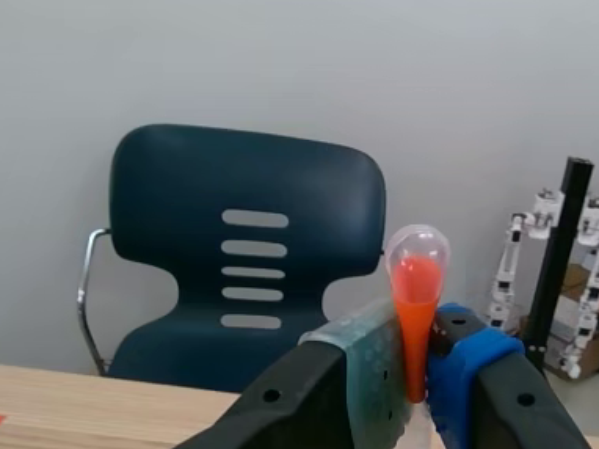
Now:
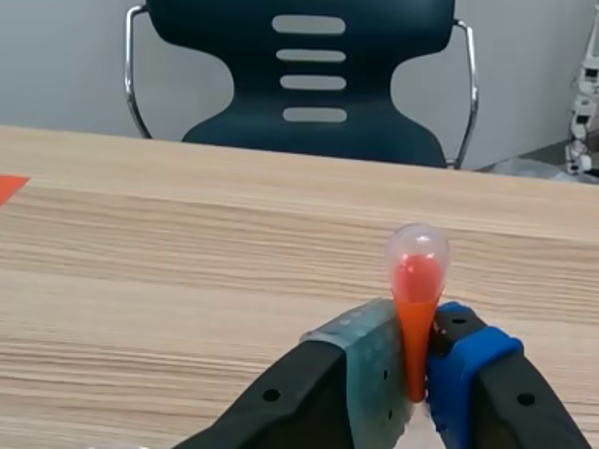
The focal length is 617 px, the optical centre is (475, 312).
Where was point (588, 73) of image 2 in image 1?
[501, 284]
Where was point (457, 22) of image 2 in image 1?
[384, 253]
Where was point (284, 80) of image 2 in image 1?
[226, 291]
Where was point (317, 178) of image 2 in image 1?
hidden
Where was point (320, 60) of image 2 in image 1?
[261, 276]
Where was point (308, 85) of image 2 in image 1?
[247, 296]
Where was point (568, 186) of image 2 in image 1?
hidden
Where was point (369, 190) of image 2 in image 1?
hidden
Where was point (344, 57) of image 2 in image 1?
[283, 275]
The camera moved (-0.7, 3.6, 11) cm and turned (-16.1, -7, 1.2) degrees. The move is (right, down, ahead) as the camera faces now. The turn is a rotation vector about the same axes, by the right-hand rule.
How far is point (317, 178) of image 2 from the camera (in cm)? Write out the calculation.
Same point in image 1: hidden, so can't triangulate
Estimated depth ≈ 42.5 cm
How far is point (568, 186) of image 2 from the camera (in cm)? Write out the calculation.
Same point in image 1: hidden, so can't triangulate
Estimated depth ≈ 45.4 cm
